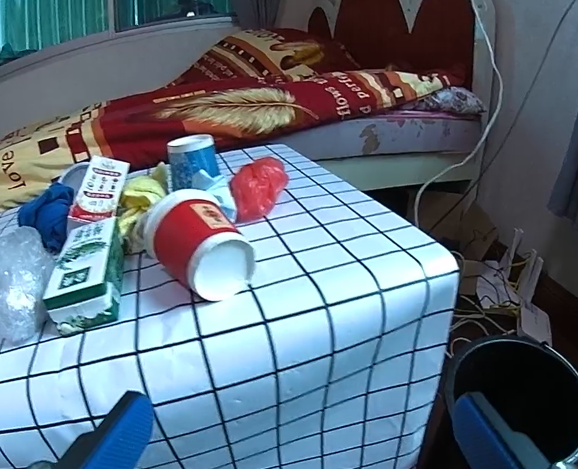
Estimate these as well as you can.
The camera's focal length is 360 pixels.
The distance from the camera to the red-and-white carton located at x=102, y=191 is thirty-eight centimetres.
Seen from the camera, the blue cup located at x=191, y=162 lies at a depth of thirty-nine centimetres.
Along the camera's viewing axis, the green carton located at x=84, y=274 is twenty-four centimetres out.
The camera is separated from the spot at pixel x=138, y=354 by twenty-two centimetres.
